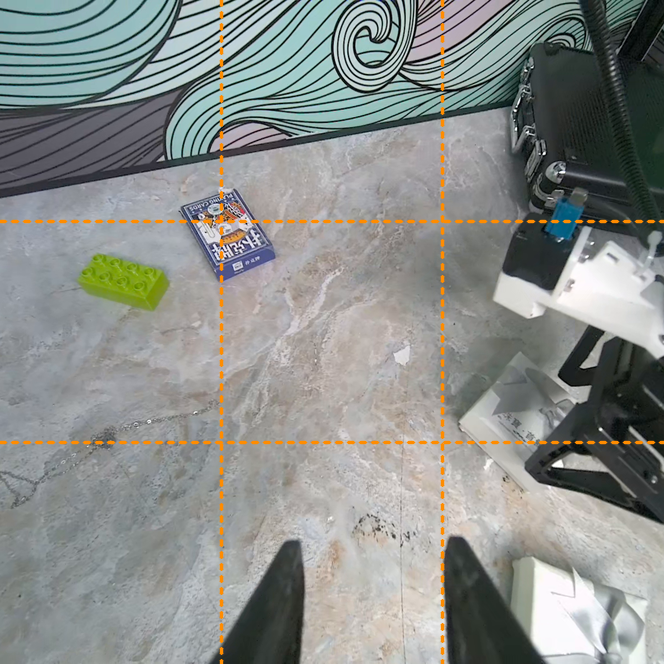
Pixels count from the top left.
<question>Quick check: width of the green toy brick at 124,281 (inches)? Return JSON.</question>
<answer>{"value_in": 1.4}</answer>
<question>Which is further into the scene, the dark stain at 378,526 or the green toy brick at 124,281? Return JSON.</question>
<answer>{"value": "green toy brick"}</answer>
